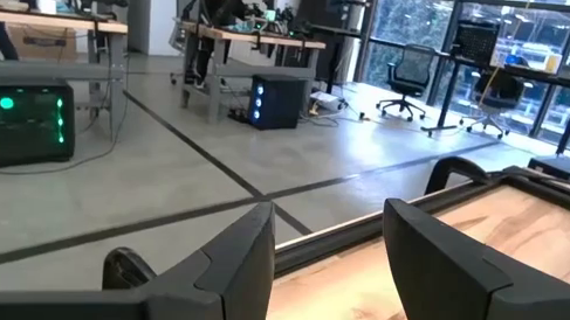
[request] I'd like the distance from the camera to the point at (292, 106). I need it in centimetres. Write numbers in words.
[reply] three hundred seventy-five centimetres
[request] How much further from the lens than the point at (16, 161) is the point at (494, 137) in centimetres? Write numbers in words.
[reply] two hundred forty-four centimetres
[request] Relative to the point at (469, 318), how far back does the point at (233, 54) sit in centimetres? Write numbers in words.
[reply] three hundred ninety-four centimetres
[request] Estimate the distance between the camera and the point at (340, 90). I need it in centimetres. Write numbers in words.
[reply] five hundred sixty-five centimetres
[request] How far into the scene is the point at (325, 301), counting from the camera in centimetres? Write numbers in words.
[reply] thirty-six centimetres
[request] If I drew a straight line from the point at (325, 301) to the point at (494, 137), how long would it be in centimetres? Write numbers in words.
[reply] five hundred nine centimetres
